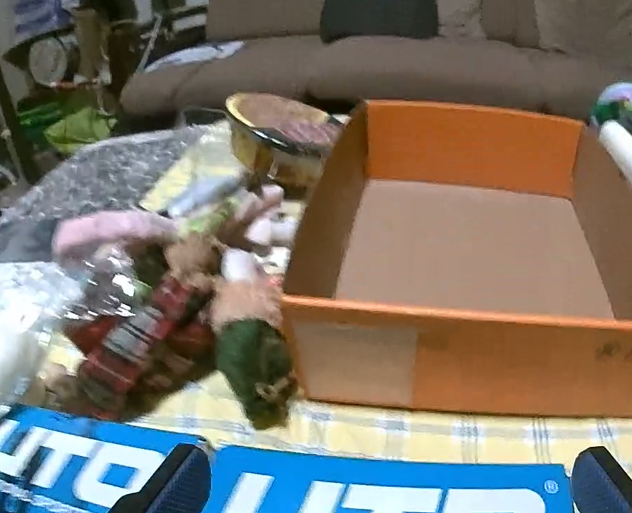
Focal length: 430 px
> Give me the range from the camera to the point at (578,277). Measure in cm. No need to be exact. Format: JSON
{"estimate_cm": 33}
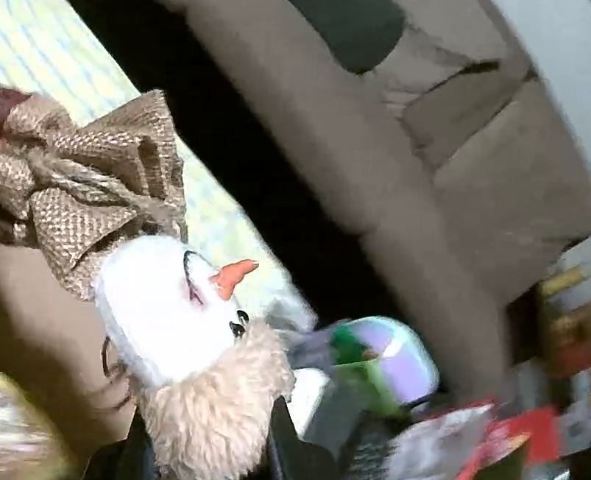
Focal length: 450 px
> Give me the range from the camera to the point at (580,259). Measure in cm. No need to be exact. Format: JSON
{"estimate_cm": 158}
